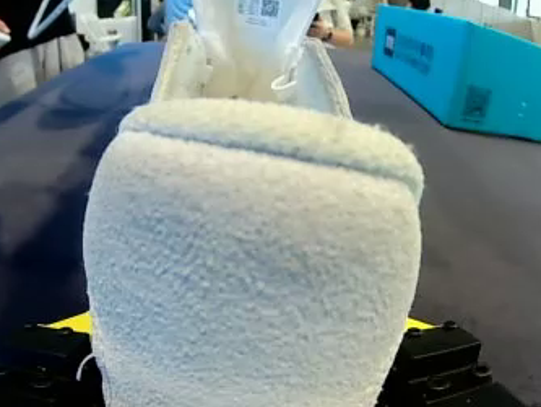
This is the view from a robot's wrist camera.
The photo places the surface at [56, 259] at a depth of 16.8 centimeters.
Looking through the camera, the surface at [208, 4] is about 14.6 centimeters away.
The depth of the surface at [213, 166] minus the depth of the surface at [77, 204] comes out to -16.2 centimeters.
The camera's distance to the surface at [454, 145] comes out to 35.0 centimeters.
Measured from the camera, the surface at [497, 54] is 33.3 centimeters away.
